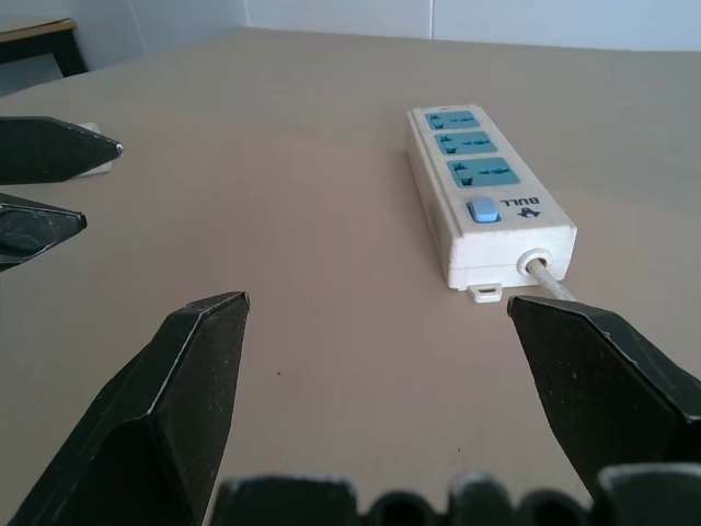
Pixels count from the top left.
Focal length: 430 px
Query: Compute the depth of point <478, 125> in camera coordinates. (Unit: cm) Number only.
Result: 31.6
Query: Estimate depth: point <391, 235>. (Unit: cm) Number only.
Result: 28.5
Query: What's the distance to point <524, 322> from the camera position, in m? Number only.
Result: 0.096
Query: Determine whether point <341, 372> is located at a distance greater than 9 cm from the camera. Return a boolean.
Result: true
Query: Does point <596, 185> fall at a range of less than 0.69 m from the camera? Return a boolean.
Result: true
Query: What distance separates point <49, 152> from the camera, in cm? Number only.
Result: 18.7
